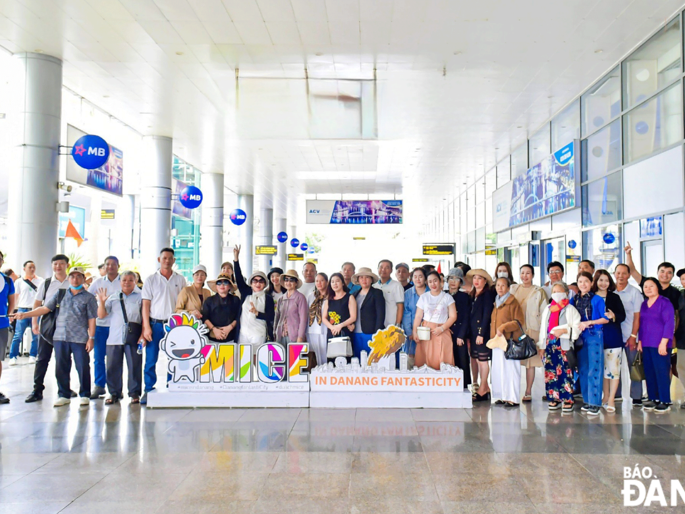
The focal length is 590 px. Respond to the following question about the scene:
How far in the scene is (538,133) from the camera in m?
15.3

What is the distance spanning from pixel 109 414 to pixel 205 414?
1007 mm

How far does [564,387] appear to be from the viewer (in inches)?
251

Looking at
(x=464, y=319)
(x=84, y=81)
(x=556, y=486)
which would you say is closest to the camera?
(x=556, y=486)

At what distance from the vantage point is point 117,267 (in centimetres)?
740

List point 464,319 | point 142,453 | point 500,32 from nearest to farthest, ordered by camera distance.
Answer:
point 142,453 → point 464,319 → point 500,32

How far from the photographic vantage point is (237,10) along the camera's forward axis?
8.24 m

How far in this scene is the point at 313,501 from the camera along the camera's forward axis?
381cm

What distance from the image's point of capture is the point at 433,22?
8508mm

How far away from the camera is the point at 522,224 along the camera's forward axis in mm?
16344

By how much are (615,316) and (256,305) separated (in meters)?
4.02

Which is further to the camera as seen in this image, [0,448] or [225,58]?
[225,58]

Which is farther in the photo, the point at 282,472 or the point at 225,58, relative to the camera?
the point at 225,58

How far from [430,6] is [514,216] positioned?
389 inches

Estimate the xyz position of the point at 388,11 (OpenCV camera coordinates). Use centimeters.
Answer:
(63, -336, 811)

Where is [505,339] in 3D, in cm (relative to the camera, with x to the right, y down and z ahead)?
(182, 93, 661)

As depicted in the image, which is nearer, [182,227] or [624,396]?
[624,396]

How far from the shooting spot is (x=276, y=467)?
449 cm

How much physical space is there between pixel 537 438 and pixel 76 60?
9.72 metres

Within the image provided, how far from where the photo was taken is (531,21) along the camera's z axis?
333 inches

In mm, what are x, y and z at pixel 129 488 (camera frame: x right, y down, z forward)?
(-1452, 1579, 4086)

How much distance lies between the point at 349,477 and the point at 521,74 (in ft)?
29.0

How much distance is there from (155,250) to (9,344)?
5.10 m
